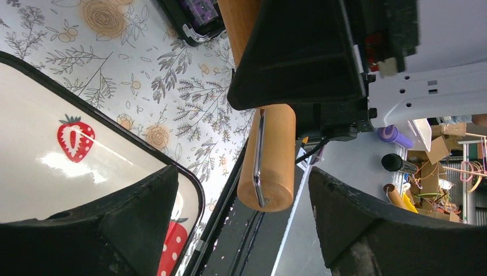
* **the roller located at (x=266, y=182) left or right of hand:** right
